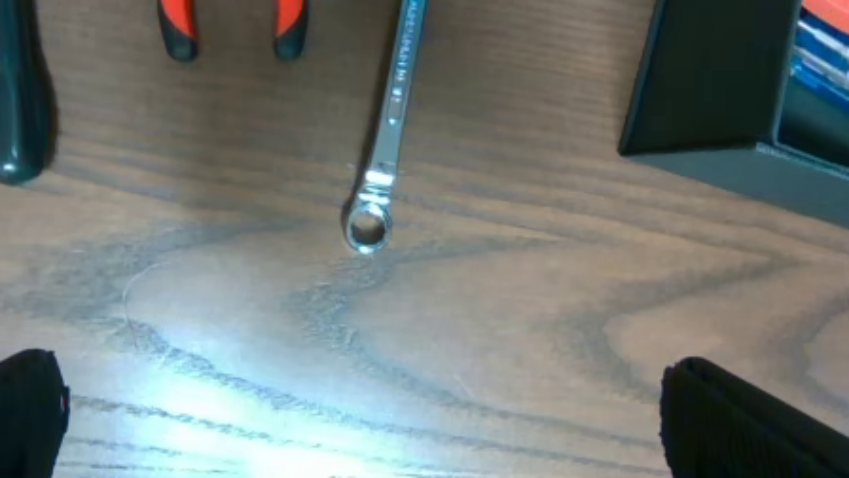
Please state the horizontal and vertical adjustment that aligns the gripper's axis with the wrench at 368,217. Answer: 0.001 m right / 0.052 m down
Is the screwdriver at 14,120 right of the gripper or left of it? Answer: Left
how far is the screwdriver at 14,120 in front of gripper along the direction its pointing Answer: 0.126 m
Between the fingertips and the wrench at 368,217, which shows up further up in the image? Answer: The wrench at 368,217
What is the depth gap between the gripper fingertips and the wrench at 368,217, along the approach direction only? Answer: 0.140 m
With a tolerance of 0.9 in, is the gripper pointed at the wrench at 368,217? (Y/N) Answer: N
